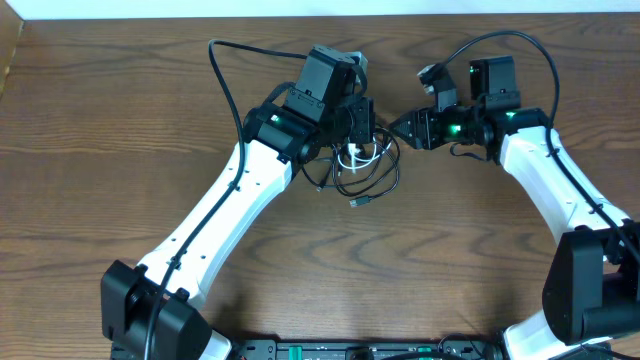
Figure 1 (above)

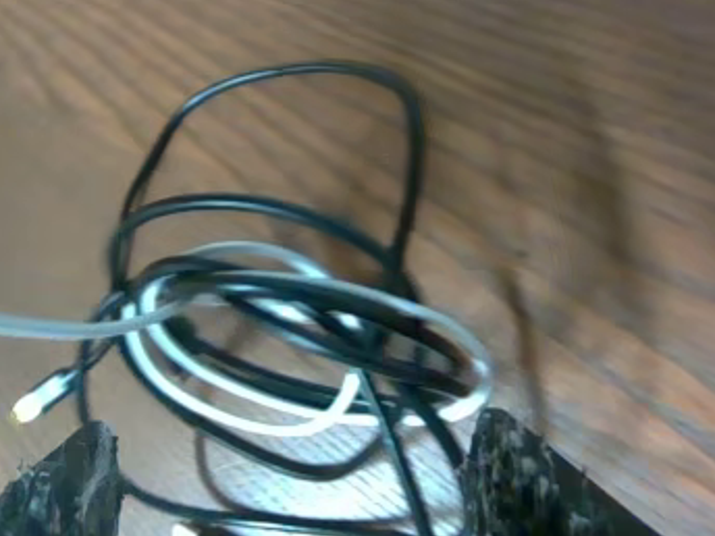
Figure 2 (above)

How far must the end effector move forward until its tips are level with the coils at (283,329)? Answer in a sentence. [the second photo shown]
In the gripper's forward direction, the gap from the tips to the coils at (283,329) measures 11.2 centimetres.
